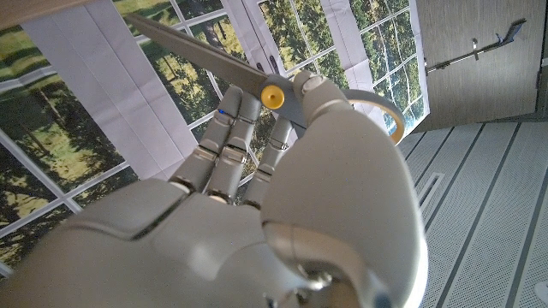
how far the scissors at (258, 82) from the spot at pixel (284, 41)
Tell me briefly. 21.7 inches or so.
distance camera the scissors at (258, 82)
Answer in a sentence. The scissors at (258, 82) sit about 4.8 inches away.
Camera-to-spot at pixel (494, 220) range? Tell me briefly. About 45.3 inches.
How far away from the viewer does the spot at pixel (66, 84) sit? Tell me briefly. Approximately 14.7 inches.
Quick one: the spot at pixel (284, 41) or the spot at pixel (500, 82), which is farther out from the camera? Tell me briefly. the spot at pixel (500, 82)
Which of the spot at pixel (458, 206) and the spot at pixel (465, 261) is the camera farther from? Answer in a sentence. The more distant is the spot at pixel (458, 206).
